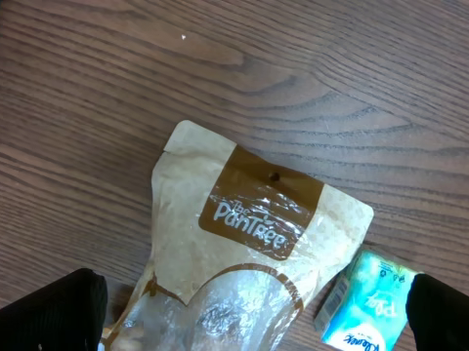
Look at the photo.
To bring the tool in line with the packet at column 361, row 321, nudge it right.
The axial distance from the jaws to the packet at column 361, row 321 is 85 mm.
